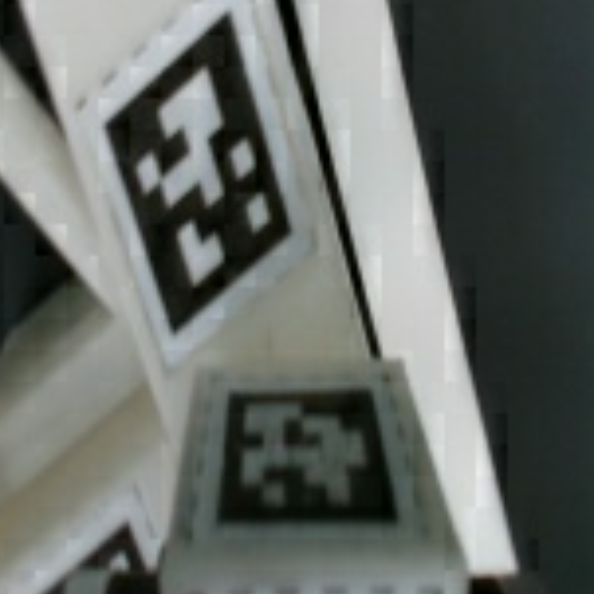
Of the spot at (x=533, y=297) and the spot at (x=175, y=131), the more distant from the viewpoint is the spot at (x=533, y=297).
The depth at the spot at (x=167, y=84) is 0.09 metres.
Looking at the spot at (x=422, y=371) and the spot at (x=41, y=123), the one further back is the spot at (x=422, y=371).
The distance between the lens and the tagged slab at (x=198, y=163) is 0.09 metres.
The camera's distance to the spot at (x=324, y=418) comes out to 0.08 metres.
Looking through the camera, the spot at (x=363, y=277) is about 0.17 metres away.
